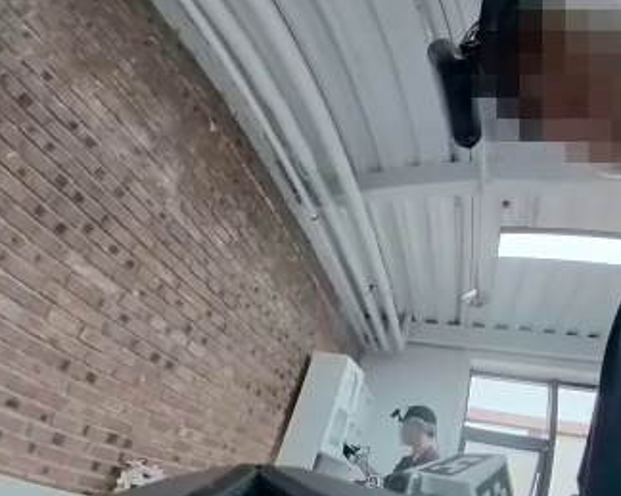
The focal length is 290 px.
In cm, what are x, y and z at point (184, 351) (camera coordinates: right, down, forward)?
(-53.0, 42.4, 108.7)

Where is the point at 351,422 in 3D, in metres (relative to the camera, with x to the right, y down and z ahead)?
(0.379, 1.370, 2.050)

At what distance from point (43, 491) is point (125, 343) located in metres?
0.590

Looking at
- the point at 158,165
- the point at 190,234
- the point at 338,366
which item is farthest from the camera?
the point at 338,366

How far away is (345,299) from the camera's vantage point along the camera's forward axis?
259.0 cm

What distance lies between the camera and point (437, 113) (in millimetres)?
1675

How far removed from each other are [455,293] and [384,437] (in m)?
1.573

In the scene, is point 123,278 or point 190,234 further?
point 190,234

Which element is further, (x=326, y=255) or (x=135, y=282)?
(x=326, y=255)

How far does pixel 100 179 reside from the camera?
2.808 ft

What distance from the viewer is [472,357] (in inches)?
110.40

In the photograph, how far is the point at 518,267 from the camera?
7.563 feet

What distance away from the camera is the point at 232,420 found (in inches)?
50.46

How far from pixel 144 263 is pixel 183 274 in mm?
191

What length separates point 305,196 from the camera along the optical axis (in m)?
1.834

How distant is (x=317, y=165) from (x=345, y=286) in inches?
42.23

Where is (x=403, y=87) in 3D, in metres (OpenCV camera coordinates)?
(0.527, -0.911, 1.618)

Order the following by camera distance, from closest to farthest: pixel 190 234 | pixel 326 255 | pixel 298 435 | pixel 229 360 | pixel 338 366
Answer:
pixel 190 234, pixel 229 360, pixel 298 435, pixel 338 366, pixel 326 255

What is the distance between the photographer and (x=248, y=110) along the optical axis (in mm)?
1541

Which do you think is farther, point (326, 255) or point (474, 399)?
point (474, 399)

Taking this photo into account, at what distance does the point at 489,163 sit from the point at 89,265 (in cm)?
203.9

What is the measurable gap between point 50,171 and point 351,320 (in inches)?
104.37

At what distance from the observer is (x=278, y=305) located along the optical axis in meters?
1.755
